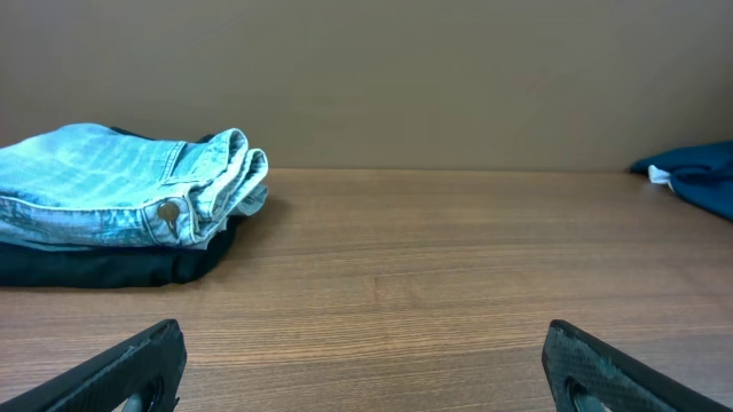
Check the distance from my fingertips to the black cloth @ [105, 268]. -> 13.1 inches
Check the distance from my fingertips to the blue fabric @ [89, 177]. -> 17.2 inches
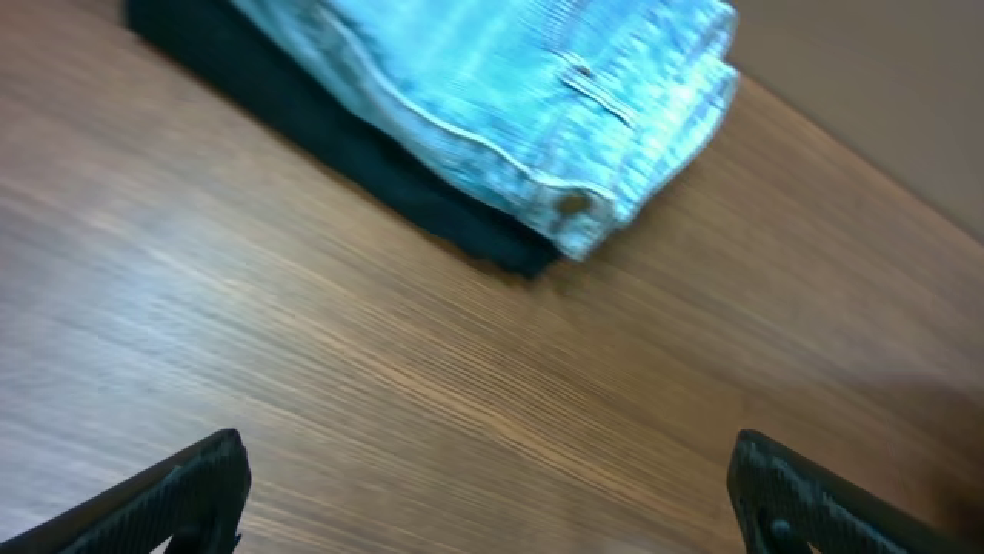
Check the distance from my fingertips to the blue fabric @ [555, 99]. -> 8.7 inches
Check the distance from my fingertips to the black garment @ [203, 33]. -> 10.8 inches
